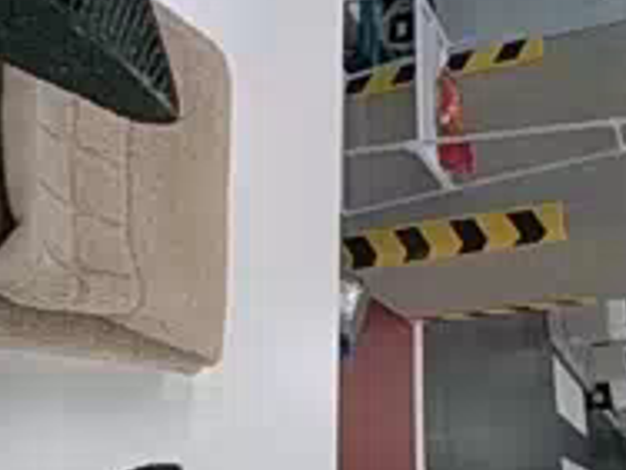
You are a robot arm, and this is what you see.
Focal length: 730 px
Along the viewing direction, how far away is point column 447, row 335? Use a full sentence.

The distance from the camera to point column 447, row 335 is 3716 mm.

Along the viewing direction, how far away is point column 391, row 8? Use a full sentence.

The distance from the camera to point column 391, row 8 is 2742 mm.

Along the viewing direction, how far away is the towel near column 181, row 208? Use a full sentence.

The distance from the camera to the towel near column 181, row 208 is 384 mm.

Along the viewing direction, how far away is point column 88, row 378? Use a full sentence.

The distance from the camera to point column 88, row 378 is 378 mm.

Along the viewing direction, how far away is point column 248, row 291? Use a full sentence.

The distance from the camera to point column 248, row 291 is 506 mm.

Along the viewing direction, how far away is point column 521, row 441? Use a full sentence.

The distance from the camera to point column 521, row 441 is 4825 mm.

